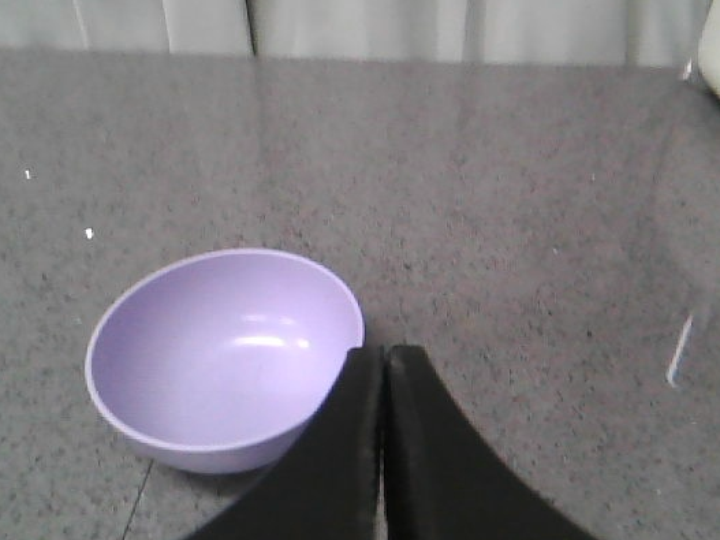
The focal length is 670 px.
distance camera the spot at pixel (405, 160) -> Approx. 58.1 cm
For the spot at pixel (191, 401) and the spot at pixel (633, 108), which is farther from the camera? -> The spot at pixel (633, 108)
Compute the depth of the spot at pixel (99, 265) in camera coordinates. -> Approx. 47.7 cm
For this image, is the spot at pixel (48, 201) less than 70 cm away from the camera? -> Yes
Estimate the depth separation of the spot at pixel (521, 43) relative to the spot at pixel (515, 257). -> Approx. 25.6 cm
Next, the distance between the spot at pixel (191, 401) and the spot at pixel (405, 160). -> Approx. 29.7 cm
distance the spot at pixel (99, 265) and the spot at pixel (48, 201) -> Approx. 10.1 cm
